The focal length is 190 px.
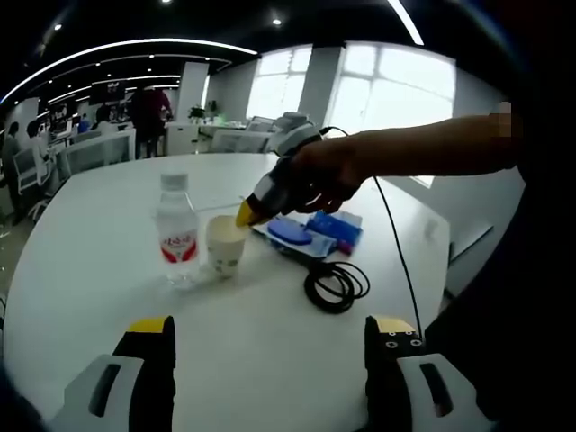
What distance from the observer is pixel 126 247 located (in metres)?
0.300

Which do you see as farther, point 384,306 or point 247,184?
point 247,184

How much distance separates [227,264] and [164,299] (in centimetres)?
11.8

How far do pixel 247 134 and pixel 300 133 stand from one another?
994 millimetres

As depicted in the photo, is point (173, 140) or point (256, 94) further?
point (256, 94)

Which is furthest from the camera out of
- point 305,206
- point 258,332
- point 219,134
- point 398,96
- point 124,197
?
point 398,96

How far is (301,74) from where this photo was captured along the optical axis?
287.5 cm

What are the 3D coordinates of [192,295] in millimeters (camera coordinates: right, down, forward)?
(-135, 103, 262)

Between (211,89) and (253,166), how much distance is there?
638.8cm

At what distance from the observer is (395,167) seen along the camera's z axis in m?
0.179

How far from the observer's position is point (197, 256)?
0.244m

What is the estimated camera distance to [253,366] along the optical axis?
19.3 centimetres

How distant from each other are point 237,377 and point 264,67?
538.4 cm

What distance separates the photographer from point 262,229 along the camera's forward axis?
426 mm

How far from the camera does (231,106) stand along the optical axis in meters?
4.585

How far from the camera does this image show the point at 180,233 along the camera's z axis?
20.4cm

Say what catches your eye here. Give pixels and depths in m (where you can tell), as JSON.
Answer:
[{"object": "paper cup", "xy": [225, 247], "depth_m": 0.259}, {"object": "water bottle", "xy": [176, 231]}]

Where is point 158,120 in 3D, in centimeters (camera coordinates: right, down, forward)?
(-158.7, -143.2, 184.8)
